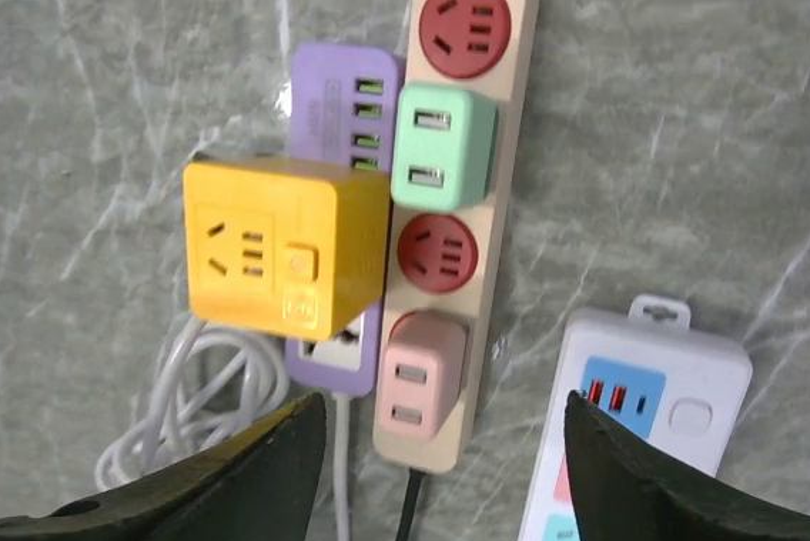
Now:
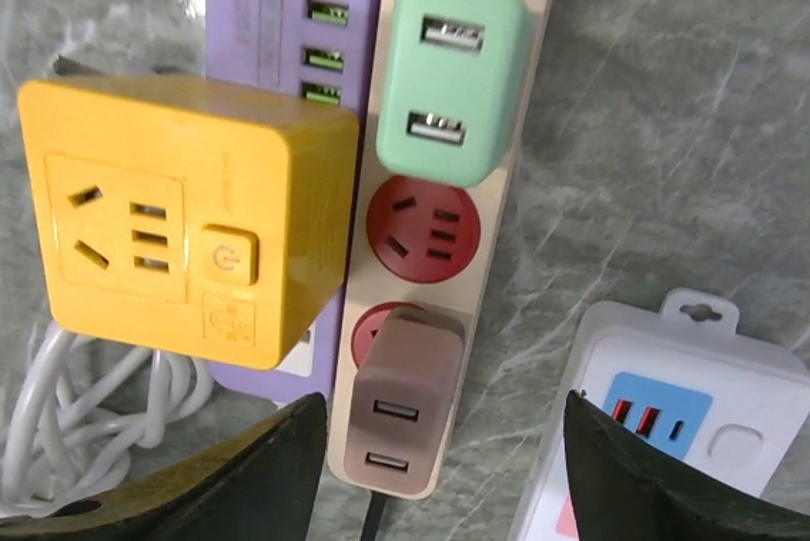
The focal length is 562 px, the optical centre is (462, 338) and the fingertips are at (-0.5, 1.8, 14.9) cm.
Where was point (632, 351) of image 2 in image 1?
[604, 344]
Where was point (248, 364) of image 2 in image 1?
[311, 336]
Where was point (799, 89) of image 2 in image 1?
[713, 138]
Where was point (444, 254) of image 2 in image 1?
[452, 271]
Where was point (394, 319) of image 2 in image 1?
[416, 318]
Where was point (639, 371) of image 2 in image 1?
[606, 356]
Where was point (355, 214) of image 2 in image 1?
[389, 246]
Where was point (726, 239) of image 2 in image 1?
[675, 254]
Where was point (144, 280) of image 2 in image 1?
[248, 282]
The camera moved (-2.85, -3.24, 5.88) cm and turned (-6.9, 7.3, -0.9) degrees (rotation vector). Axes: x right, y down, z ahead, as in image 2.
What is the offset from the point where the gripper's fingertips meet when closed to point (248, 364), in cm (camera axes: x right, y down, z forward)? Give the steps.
Same point in image 1: (311, 336)
Lens distortion: small
Without the rotation = (311, 336) rotated by (6.9, -7.3, 0.9) degrees = (230, 263)
Parallax in y = 263 − 364 = -101 px
Pixels from centre = 263 − 338 = -75 px
Depth = (focal length × move down − pixels from centre × move ahead) ÷ parallax = (562 × (-3.24) − (-75) × 5.88) ÷ (-101) = (-1820.88 − (-441)) ÷ (-101) = -1379.88 ÷ (-101) = 13.7 cm
Right of the camera = (x − centre x) × depth ÷ focal length = (248 − 462) × 13.7 ÷ 562 = -5.2 cm
Down from the camera = (y − centre y) × depth ÷ focal length = (364 − 338) × 13.7 ÷ 562 = 0.6 cm
From the fingertips = (right, down, depth) − fingertips = (-5.2, 0.6, 13.7) − (-0.5, 1.8, 14.9) = (-4.7, -1.2, -1.2) cm
Between the fingers? maybe
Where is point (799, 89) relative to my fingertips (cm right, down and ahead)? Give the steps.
Same point in image 1: (713, 138)
Lens distortion: small
Without the rotation = (713, 138) rotated by (6.9, -7.3, 0.9) degrees = (645, 73)
Parallax in x = 645 − 799 = -154 px
Pixels from centre = 645 − 462 = 183 px
Depth = (focal length × move right − pixels from centre × move ahead) ÷ parallax = (562 × (-2.85) − 183 × 5.88) ÷ (-154) = (-1601.7 − 1076.04) ÷ (-154) = -2677.74 ÷ (-154) = 17.4 cm
Right of the camera ≈ 10.6 cm
Down from the camera ≈ -7.8 cm
From the fingertips = (right, down, depth) − fingertips = (10.6, -7.8, 17.4) − (-0.5, 1.8, 14.9) = (11.1, -9.6, 2.5) cm
Between the fingers? no
